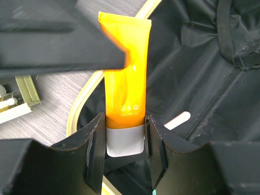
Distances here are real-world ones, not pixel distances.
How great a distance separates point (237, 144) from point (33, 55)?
9.7cm

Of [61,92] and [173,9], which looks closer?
[173,9]

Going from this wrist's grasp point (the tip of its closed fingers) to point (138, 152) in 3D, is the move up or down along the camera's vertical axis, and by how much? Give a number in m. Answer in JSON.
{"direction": "down", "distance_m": 0.031}

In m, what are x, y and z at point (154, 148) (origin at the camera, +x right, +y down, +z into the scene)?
(0.015, 0.031, 0.097)

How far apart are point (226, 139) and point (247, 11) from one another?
23.9 centimetres

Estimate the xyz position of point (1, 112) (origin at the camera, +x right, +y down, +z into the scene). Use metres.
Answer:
(-0.271, 0.032, 0.331)

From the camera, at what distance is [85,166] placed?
0.229 feet

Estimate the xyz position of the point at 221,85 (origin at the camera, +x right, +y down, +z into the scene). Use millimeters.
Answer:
(178, -24, 307)

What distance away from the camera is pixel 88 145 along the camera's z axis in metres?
0.078

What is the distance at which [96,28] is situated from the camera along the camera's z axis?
9.1 centimetres

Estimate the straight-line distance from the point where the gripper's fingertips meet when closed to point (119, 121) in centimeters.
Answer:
1.9

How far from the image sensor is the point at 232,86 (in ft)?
0.984

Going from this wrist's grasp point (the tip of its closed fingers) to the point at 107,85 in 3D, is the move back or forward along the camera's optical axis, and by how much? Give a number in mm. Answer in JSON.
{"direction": "back", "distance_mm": 22}

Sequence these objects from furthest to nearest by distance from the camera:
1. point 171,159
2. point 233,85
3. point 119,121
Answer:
point 233,85
point 119,121
point 171,159

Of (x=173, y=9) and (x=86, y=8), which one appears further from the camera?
(x=86, y=8)

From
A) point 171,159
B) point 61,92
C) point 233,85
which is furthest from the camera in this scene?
point 61,92

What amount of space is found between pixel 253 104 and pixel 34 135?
18.48 inches

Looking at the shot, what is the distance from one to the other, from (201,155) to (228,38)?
340 millimetres

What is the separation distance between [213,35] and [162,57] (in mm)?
112

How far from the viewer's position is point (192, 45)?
34.5 cm

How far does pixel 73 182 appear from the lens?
6.2 centimetres

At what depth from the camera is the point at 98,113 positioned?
0.341 meters

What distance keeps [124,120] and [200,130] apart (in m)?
0.222

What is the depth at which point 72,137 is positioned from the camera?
87 millimetres

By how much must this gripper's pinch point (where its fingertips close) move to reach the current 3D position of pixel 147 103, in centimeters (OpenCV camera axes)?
(4.0, -0.5, 20.1)

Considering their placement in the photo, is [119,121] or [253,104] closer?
[119,121]

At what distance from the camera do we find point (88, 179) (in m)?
0.074
